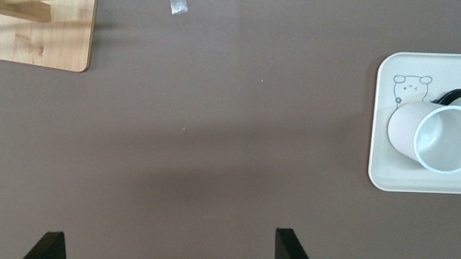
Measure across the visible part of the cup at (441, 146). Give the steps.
Actual span ≈ 11.0 cm
Opposite edges: (429, 102), (449, 173)
Apparent span = √((449 - 429)² + (173 - 102)²) = 74 px
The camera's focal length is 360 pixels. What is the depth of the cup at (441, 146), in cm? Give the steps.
Distance from the camera = focal length · actual span / apparent span = 360 · 11.0 / 74 = 53.5 cm
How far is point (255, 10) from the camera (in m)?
0.541
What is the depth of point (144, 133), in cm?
57.1
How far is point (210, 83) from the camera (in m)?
0.557
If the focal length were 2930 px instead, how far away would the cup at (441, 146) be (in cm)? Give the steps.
Distance from the camera = focal length · actual span / apparent span = 2930 · 11.0 / 74 = 435.5 cm
